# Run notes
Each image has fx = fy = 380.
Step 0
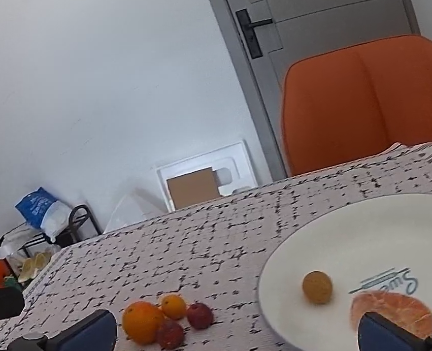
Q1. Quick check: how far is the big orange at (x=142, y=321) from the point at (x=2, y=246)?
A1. around 207 centimeters

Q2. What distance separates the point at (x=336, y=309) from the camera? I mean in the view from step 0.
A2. around 27 centimeters

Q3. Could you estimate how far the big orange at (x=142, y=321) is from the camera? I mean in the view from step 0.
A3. around 32 centimeters

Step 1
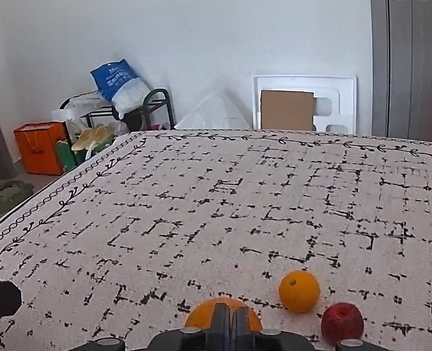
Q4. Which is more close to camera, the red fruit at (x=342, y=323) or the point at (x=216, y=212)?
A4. the red fruit at (x=342, y=323)

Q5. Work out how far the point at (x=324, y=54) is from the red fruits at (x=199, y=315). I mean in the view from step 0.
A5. around 70 centimeters

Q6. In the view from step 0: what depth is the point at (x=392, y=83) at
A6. around 77 centimeters

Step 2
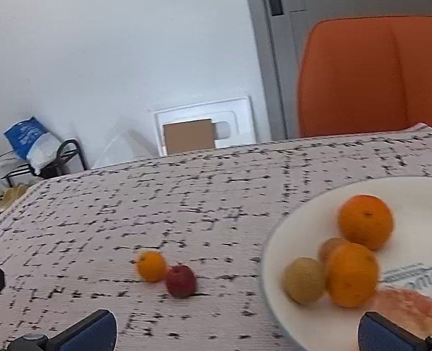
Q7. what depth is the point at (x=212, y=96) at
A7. around 176 centimeters

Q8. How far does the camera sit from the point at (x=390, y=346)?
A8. around 9 centimeters

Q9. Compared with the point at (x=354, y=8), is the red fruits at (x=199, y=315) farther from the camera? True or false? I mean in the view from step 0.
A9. false

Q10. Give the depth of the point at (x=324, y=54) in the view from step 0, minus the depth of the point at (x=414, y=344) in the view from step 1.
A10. 65 centimeters

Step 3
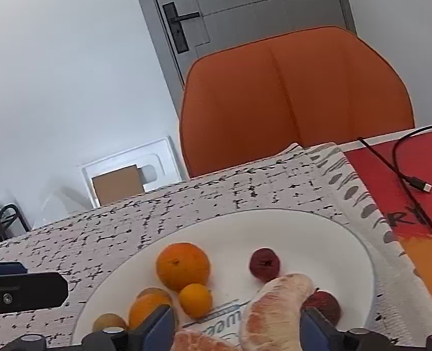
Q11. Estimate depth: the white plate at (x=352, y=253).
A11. around 23 centimeters

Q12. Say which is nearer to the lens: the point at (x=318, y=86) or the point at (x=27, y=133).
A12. the point at (x=318, y=86)

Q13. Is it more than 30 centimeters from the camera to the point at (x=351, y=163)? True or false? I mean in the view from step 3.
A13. true

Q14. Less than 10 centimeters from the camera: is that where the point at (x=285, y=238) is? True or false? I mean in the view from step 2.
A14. false

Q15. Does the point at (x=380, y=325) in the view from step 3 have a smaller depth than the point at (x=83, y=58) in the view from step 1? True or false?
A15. true

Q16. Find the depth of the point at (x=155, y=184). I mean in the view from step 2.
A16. around 48 centimeters

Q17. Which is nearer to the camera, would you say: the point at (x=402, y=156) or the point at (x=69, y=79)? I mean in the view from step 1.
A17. the point at (x=402, y=156)

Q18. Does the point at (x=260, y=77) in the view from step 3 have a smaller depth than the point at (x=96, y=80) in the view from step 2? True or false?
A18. true

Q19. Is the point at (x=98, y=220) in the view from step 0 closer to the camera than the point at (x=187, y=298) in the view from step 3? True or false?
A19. false

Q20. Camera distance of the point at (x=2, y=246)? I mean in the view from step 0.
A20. around 198 centimeters

